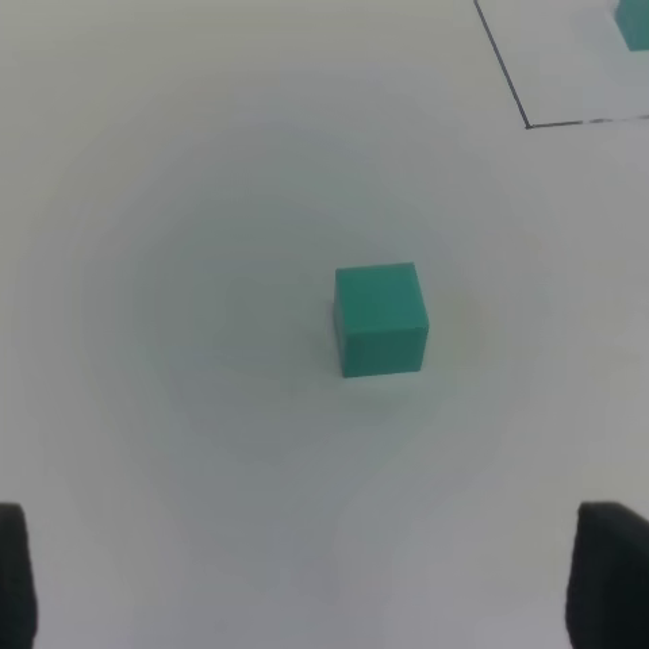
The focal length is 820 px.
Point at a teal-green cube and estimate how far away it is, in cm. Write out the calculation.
Location: (381, 317)
Edges: (376, 265), (386, 374)
Size in the image = √((386 - 376)² + (374 - 265)²) = 109 px
True size ≈ 5.6 cm
Distance = focal length · true size / size in the image = 820 · 5.6 / 109 = 42.1 cm
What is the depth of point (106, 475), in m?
0.40
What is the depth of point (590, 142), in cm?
52.0
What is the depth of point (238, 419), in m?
0.41
